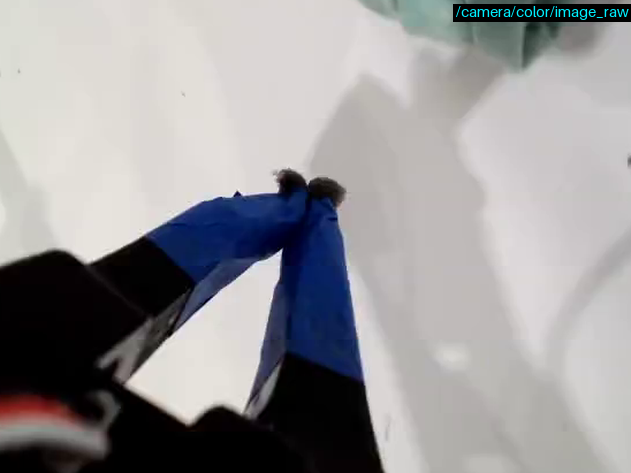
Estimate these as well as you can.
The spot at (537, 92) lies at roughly 0.202 m from the camera.
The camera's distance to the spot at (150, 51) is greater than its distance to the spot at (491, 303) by 0.057 m.
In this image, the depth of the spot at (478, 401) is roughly 0.233 m.
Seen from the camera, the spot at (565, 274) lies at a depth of 0.208 m.
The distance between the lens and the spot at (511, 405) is 0.225 m.
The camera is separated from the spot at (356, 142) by 0.237 m.
